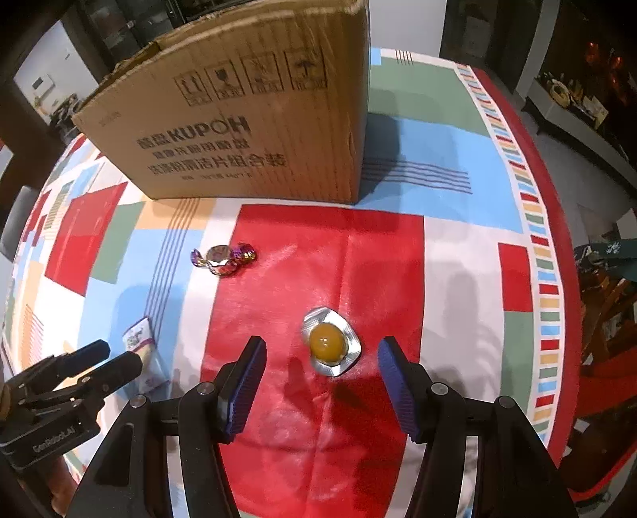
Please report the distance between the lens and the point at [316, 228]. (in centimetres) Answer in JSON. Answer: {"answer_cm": 19.0}
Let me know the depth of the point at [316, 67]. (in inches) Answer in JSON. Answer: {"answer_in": 3.2}
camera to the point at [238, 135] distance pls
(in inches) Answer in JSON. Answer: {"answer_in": 5.1}
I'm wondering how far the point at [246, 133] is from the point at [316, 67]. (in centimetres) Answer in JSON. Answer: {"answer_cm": 6.4}
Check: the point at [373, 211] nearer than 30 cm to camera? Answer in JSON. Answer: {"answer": true}
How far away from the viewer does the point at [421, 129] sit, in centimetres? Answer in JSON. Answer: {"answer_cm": 21.9}
